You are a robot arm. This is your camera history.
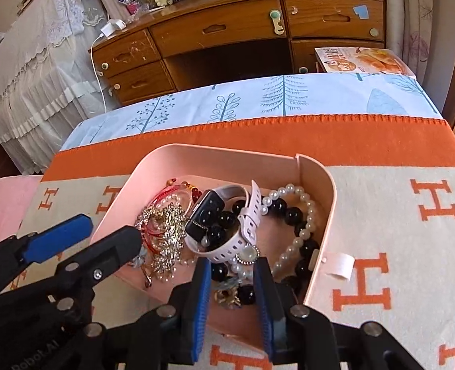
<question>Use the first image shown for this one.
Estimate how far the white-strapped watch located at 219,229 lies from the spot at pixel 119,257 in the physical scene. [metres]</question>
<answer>0.091</answer>
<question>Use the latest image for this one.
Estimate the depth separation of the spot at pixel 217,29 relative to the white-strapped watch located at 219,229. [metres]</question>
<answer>0.537</answer>
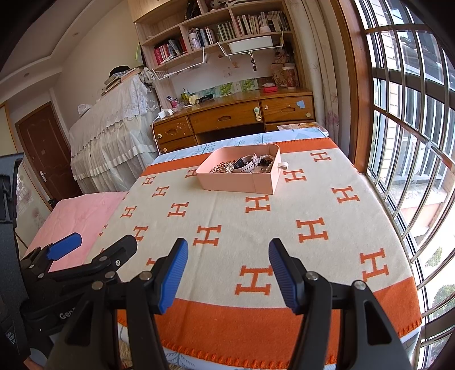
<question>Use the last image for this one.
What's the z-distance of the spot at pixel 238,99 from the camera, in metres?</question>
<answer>0.976</answer>
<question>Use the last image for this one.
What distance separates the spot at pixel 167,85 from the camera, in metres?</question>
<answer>1.330</answer>
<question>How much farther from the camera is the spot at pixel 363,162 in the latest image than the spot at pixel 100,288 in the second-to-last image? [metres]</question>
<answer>0.542</answer>
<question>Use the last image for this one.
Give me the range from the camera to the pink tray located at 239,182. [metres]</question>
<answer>0.348</answer>
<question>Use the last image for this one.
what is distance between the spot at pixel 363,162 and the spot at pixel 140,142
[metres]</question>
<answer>1.569</answer>
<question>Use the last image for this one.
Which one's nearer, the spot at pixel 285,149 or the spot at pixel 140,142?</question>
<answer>spot at pixel 285,149</answer>
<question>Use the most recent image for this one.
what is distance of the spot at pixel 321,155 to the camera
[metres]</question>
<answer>0.394</answer>
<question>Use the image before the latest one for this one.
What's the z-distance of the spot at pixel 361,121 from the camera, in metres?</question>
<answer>0.240</answer>
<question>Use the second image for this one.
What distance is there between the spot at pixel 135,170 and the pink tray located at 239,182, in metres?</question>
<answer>1.340</answer>
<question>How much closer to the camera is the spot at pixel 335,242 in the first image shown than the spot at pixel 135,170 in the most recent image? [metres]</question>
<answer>1.199</answer>
